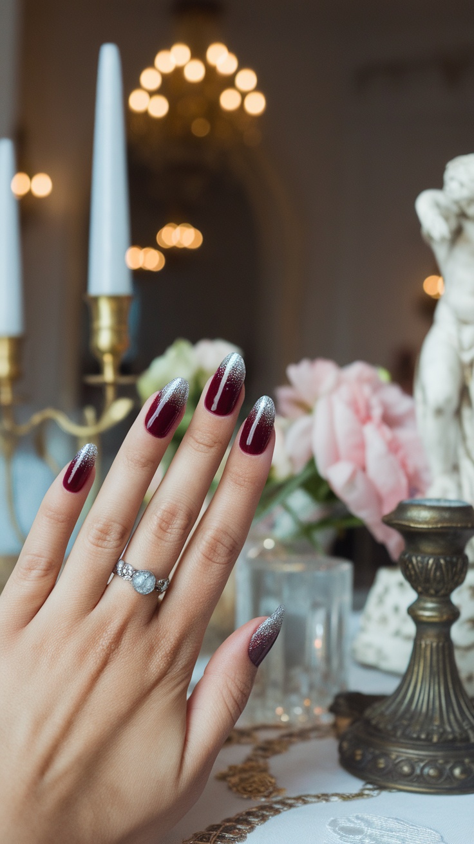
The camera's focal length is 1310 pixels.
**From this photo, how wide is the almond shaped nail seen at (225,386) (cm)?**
roughly 1.0 cm

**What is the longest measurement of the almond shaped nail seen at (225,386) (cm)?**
Around 2.2 cm, longest side.

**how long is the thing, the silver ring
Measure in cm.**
1.9 cm or so.

